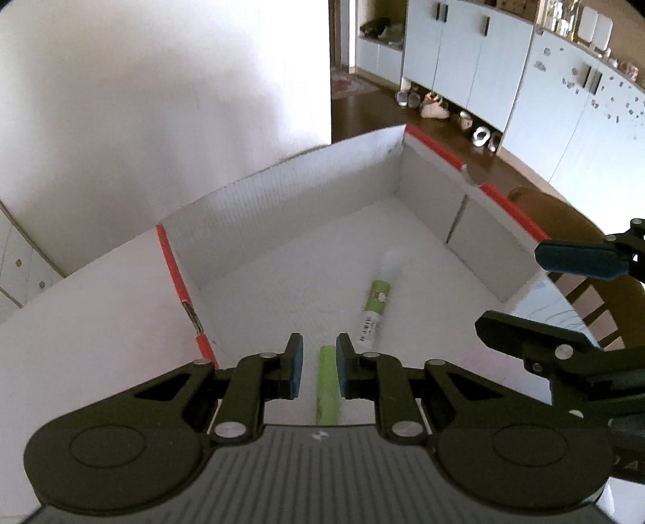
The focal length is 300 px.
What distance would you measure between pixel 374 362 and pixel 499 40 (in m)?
1.978

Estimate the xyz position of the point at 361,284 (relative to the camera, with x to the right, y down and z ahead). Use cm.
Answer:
(4.3, 1.7, 30.9)

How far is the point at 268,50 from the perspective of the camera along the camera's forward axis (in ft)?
2.567

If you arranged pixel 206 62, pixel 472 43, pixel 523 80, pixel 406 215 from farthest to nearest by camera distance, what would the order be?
1. pixel 472 43
2. pixel 523 80
3. pixel 206 62
4. pixel 406 215

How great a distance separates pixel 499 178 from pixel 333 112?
1211 millimetres

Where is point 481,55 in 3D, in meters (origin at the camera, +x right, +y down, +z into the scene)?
(0.985, -1.299, 1.305)

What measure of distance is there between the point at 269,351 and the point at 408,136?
0.265 metres

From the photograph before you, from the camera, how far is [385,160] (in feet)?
1.057

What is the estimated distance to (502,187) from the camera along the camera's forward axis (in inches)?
58.85

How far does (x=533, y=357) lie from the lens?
85mm

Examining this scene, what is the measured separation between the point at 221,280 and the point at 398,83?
243.7 cm

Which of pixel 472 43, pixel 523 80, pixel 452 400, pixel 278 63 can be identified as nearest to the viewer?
pixel 452 400

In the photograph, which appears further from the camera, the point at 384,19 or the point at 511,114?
the point at 384,19

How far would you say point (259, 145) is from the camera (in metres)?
1.062

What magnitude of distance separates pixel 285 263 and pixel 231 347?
107mm

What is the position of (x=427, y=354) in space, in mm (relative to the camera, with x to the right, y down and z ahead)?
(101, 81, 263)

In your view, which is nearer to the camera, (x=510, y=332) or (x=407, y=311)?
(x=510, y=332)

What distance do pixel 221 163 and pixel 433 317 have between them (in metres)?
0.982

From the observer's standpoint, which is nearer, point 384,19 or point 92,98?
point 92,98

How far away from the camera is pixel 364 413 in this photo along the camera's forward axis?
235 mm

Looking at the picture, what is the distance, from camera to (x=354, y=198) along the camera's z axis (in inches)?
13.56

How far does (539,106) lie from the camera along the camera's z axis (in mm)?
1175

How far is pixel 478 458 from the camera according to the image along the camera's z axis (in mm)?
45
